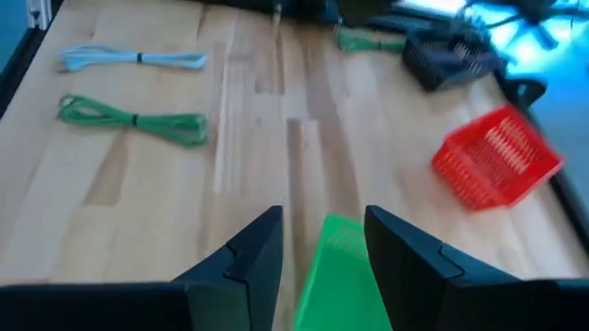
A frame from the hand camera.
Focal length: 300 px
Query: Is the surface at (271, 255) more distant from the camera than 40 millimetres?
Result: yes
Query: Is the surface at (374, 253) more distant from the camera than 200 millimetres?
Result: no
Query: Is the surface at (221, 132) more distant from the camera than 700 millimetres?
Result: no
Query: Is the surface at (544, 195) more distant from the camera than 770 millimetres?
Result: no
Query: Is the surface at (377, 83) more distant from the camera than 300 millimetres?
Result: yes
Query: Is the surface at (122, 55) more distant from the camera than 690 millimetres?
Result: no
